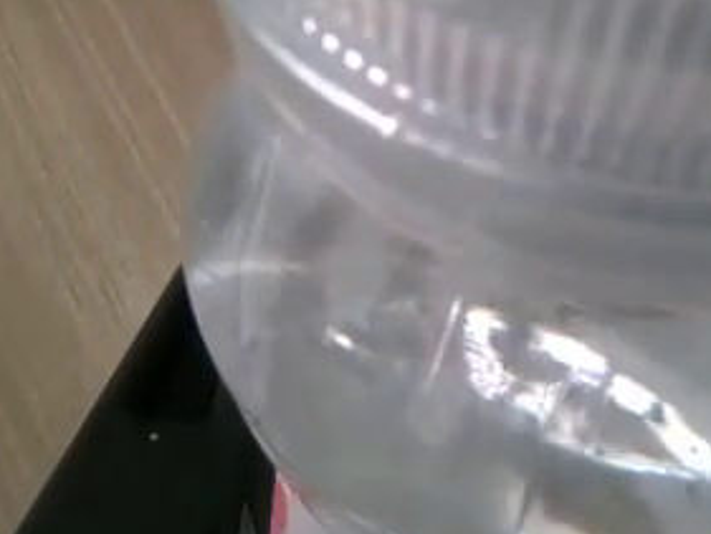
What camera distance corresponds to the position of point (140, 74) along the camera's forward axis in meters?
0.305

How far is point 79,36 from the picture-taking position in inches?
12.24

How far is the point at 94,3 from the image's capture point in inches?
12.47

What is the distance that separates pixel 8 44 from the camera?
0.309m

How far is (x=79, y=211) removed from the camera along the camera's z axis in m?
0.286
